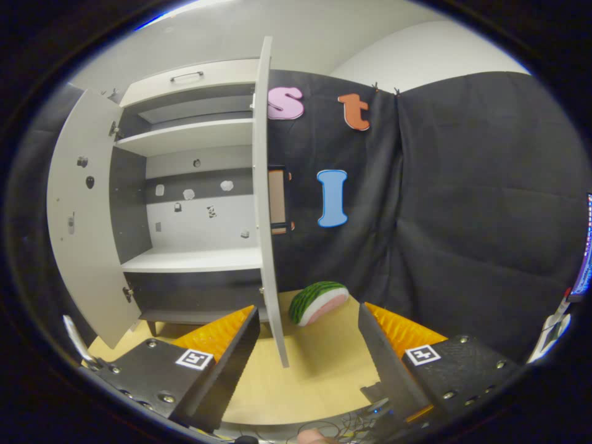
* **larger camera distance the spot at pixel (237, 117) or the spot at pixel (431, 298):** The spot at pixel (431, 298)
* **the spot at pixel (303, 316) / the spot at pixel (431, 270) distance:** 72.3cm
* **distance from camera to the spot at pixel (345, 372):** 42.8cm
* **closer to camera (the spot at pixel (194, 161) vs the spot at pixel (431, 270)):** The spot at pixel (194, 161)
* **the spot at pixel (303, 316) camera distance:** 67.0cm
* **the spot at pixel (417, 215) depth estimate:** 93.0cm
